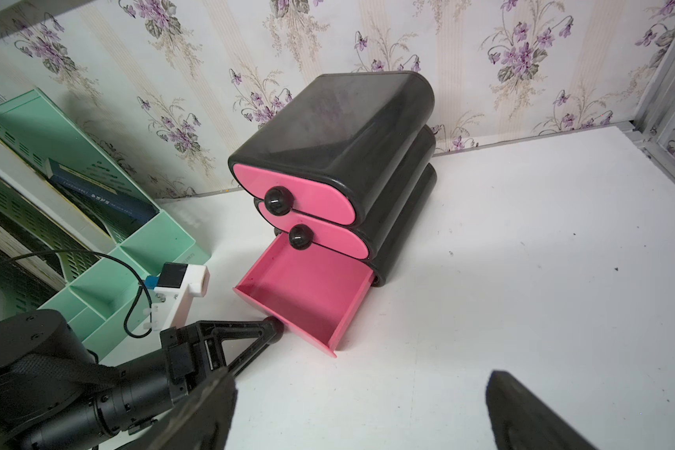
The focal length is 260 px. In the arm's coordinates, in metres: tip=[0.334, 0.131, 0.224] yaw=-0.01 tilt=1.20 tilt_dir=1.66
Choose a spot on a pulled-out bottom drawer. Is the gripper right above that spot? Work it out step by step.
Pulled-out bottom drawer: pixel (314, 294)
Going straight down, the gripper lands at: (412, 447)
Gap right in the picture ~ -0.118 m
Gap up in the picture ~ 0.165 m
Picture right, in the arm's axes = (cos(yaw), sin(yaw)) = (cos(-0.01), sin(-0.01)) = (1.000, -0.010)
Picture up, in the arm's axes = (-sin(yaw), cos(yaw)) = (0.010, 1.000)
Move = gap right * picture right + gap up * picture up = -0.118 * (1.000, -0.010) + 0.165 * (0.010, 1.000) = (-0.116, 0.166) m
New position = tip + move = (0.334, 0.131) + (-0.116, 0.166) = (0.218, 0.297) m
Length of the move = sqrt((-0.116)**2 + 0.166**2) = 0.203 m
Lined up (within 0.02 m)? 0.203 >= 0.02, so no
